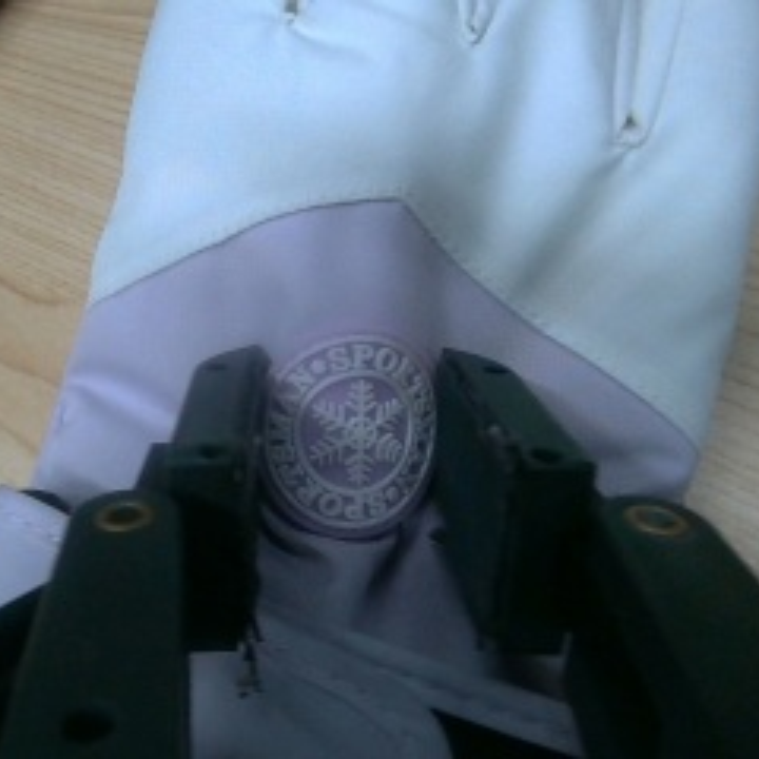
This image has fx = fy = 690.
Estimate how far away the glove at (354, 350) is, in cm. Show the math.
Physical size: about 9.3 cm
Endpoints: (93, 299), (707, 420)
Size in the image = sqrt((707 - 93)^2 + (420 - 299)^2) = 626 px
Depth = focal length * physical size / size in the image = 690 * 9.3 / 626 = 10.3 cm
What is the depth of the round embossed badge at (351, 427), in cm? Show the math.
Physical size: about 2.6 cm
Endpoints: (351, 339), (351, 536)
Size in the image = 536 - 339 = 197 px
Depth = focal length * physical size / size in the image = 690 * 2.6 / 197 = 9.1 cm
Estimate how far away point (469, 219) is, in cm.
9.8
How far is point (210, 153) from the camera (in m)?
0.10
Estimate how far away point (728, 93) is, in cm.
10.2
